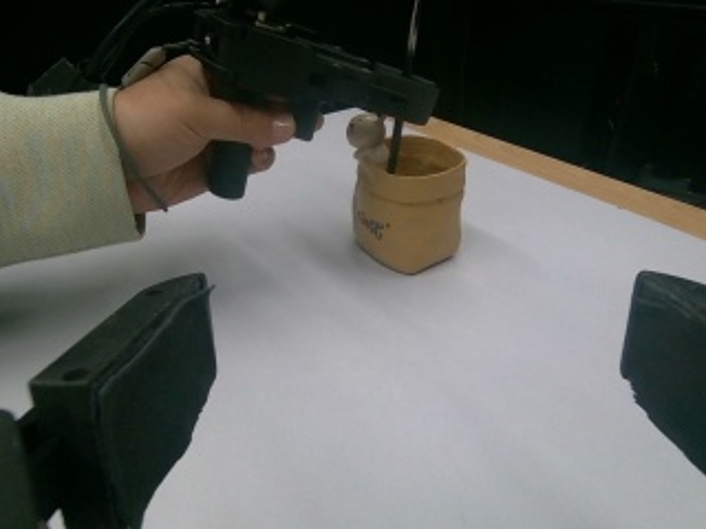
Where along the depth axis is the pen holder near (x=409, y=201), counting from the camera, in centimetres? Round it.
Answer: 31cm.
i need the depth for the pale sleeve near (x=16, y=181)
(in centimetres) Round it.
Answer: 25cm.
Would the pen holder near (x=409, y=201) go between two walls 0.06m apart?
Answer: No.
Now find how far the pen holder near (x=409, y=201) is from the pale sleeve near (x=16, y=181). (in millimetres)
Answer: 219mm.
